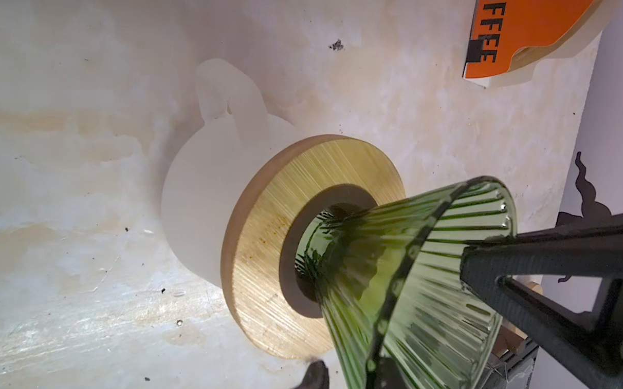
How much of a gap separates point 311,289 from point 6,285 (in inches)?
5.71

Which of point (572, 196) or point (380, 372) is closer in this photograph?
point (380, 372)

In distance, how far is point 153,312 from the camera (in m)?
0.223

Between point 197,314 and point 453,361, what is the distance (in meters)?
0.165

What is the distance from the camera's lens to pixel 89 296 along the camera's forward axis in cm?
20.1

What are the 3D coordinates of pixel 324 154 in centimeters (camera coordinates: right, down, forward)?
(0.6, -1.6, 14.3)

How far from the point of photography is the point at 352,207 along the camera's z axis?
0.161 m

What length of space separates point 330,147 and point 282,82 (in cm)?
10.6

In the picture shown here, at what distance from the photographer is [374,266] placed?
10.2 cm

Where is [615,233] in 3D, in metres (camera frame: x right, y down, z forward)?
(0.120, 0.015, 0.123)

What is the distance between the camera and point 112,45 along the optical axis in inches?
7.03

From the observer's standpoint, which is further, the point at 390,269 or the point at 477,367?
the point at 477,367

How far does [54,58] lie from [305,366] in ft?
0.880

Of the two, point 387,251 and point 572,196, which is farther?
point 572,196

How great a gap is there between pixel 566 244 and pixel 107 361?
9.62 inches

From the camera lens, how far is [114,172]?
19.2cm

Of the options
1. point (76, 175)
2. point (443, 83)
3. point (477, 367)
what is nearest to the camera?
point (477, 367)

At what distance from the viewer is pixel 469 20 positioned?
1.070 feet

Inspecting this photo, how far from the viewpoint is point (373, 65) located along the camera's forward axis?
10.73 inches

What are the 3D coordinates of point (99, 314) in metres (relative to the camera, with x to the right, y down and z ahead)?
(-0.115, 0.062, 0.207)

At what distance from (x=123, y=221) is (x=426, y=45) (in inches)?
10.63

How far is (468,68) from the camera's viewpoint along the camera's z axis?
0.338 metres

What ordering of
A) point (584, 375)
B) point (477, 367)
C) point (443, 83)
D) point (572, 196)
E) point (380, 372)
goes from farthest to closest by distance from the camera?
point (572, 196), point (443, 83), point (477, 367), point (584, 375), point (380, 372)
